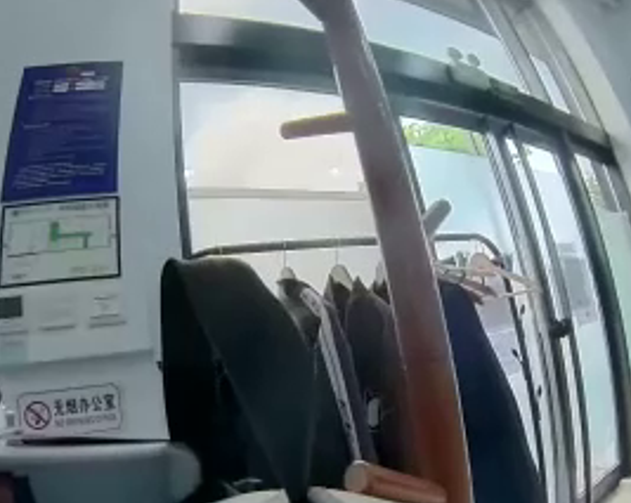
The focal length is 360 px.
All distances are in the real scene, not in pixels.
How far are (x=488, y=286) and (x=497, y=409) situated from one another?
0.300 metres

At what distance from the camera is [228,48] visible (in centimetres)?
142.7

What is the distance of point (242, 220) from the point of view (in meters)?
1.306

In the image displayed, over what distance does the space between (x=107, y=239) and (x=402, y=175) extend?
0.759 m

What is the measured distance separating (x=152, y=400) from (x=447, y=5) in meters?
3.495

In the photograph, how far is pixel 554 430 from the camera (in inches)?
60.27

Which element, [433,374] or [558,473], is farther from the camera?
[558,473]

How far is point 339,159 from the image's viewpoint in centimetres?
159.8

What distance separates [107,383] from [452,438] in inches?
29.98

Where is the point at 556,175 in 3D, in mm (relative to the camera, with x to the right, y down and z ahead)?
(1672, -579, 2262)

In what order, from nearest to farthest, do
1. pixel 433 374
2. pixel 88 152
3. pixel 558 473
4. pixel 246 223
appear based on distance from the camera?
pixel 433 374
pixel 88 152
pixel 246 223
pixel 558 473

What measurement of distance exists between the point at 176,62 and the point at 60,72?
0.589 m

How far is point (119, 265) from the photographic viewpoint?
76.6 centimetres

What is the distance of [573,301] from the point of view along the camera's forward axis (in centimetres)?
188.8

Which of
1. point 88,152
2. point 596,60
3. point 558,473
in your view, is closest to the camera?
point 88,152

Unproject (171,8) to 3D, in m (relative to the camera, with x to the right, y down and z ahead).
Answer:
(-0.477, -0.849, 1.092)

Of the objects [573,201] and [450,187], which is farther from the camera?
[573,201]

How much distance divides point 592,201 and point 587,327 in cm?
99.9

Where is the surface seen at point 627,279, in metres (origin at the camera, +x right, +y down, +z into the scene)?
(2.449, 0.123, 2.301)

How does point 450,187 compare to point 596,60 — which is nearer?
point 450,187

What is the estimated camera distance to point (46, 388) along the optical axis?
25.21 inches

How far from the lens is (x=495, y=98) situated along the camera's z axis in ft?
6.723

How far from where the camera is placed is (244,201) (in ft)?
4.393
